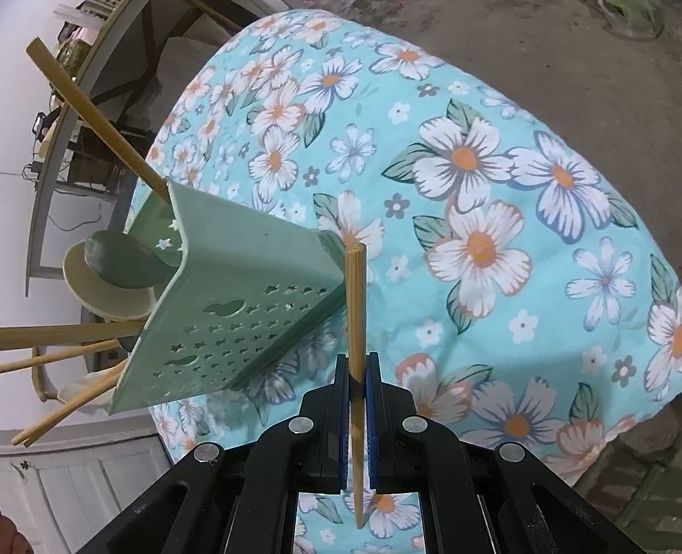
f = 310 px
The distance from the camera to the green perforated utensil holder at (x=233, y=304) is 15.0 cm.
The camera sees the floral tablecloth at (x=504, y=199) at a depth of 16.3 cm.
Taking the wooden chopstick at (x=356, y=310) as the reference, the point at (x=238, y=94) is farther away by 21.2 cm.
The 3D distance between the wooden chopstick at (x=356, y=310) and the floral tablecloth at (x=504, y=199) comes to 12.4 cm.
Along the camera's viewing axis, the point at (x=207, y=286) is 12.4 cm out.
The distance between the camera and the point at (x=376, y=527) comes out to 18.3 cm.
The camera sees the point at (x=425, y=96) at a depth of 19.3 cm.
